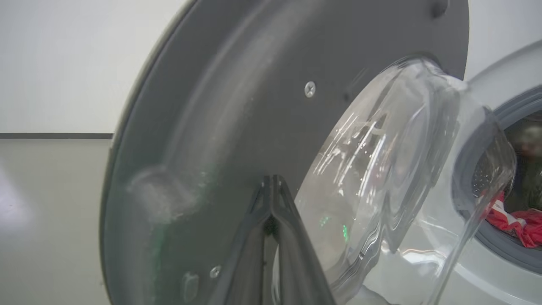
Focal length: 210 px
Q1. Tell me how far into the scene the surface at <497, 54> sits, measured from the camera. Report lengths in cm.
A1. 28.3

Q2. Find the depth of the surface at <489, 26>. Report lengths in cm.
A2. 28.3

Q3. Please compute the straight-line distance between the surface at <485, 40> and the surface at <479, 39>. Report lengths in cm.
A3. 0.8

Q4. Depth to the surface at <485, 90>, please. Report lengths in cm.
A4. 30.7

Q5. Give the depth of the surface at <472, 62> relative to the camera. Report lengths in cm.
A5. 30.5

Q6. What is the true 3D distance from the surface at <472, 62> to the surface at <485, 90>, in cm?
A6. 4.8

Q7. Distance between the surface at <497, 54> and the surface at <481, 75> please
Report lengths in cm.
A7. 3.4

